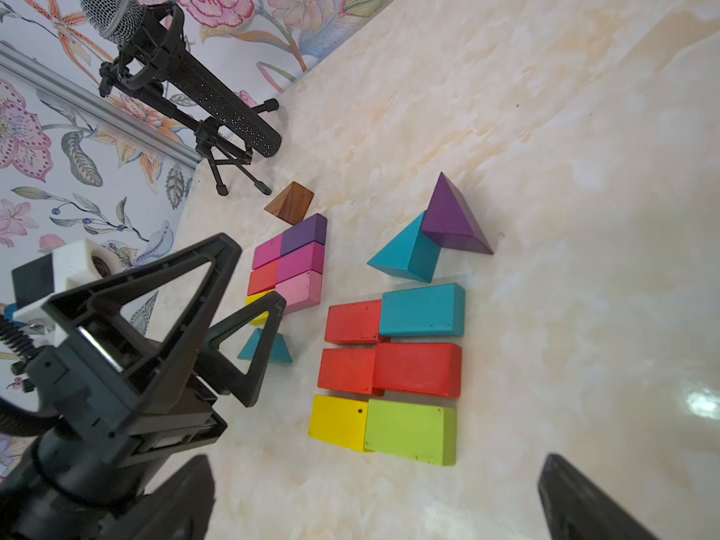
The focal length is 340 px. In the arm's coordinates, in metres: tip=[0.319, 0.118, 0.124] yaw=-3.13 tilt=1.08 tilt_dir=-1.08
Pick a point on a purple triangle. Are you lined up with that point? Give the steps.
Purple triangle: at (451, 228)
Going straight down, the gripper lands at: (520, 469)
Gap right in the picture ≈ -0.010 m
Gap up in the picture ≈ 0.127 m
Picture right, in the arm's axes = (cos(yaw), sin(yaw)) = (cos(-3.13), sin(-3.13)) = (-1.000, -0.012)
Picture up, in the arm's axes = (-sin(yaw), cos(yaw)) = (0.012, -1.000)
Move = gap right * picture right + gap up * picture up = -0.010 * (-1.000, -0.012) + 0.127 * (0.012, -1.000) = (0.012, -0.127) m
Target = tip + move = (0.319, 0.118) + (0.012, -0.127) = (0.331, -0.009) m
Distance to move = sqrt(0.012^2 + (-0.127)^2) = 0.128 m
Lined up (within 0.02 m)? 0.128 >= 0.02, so no
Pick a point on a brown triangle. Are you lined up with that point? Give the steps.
Brown triangle: at (288, 207)
Going straight down, the gripper lands at: (520, 469)
Gap right in the picture ≈ -0.203 m
Gap up in the picture ≈ 0.239 m
Picture right, in the arm's axes = (cos(yaw), sin(yaw)) = (cos(-3.13), sin(-3.13)) = (-1.000, -0.012)
Picture up, in the arm's axes = (-sin(yaw), cos(yaw)) = (0.012, -1.000)
Move = gap right * picture right + gap up * picture up = -0.203 * (-1.000, -0.012) + 0.239 * (0.012, -1.000) = (0.206, -0.237) m
Target = tip + move = (0.319, 0.118) + (0.206, -0.237) = (0.525, -0.119) m
Distance to move = sqrt(0.206^2 + (-0.237)^2) = 0.314 m
Lined up (within 0.02 m)? 0.314 >= 0.02, so no
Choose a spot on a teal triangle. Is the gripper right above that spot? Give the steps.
Teal triangle: at (408, 257)
Going straight down, the gripper lands at: (520, 469)
Gap right in the picture ≈ -0.044 m
Gap up in the picture ≈ 0.121 m
Picture right, in the arm's axes = (cos(yaw), sin(yaw)) = (cos(-3.13), sin(-3.13)) = (-1.000, -0.012)
Picture up, in the arm's axes = (-sin(yaw), cos(yaw)) = (0.012, -1.000)
Move = gap right * picture right + gap up * picture up = -0.044 * (-1.000, -0.012) + 0.121 * (0.012, -1.000) = (0.045, -0.120) m
Target = tip + move = (0.319, 0.118) + (0.045, -0.120) = (0.364, -0.002) m
Distance to move = sqrt(0.045^2 + (-0.120)^2) = 0.128 m
Lined up (within 0.02 m)? 0.128 >= 0.02, so no
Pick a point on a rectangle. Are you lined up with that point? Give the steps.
Rectangle: at (421, 311)
Going straight down, the gripper lands at: (520, 469)
Gap right in the picture ≈ -0.045 m
Gap up in the picture ≈ 0.089 m
Picture right, in the arm's axes = (cos(yaw), sin(yaw)) = (cos(-3.13), sin(-3.13)) = (-1.000, -0.012)
Picture up, in the arm's axes = (-sin(yaw), cos(yaw)) = (0.012, -1.000)
Move = gap right * picture right + gap up * picture up = -0.045 * (-1.000, -0.012) + 0.089 * (0.012, -1.000) = (0.046, -0.088) m
Target = tip + move = (0.319, 0.118) + (0.046, -0.088) = (0.365, 0.030) m
Distance to move = sqrt(0.046^2 + (-0.088)^2) = 0.099 m
Lined up (within 0.02 m)? 0.099 >= 0.02, so no
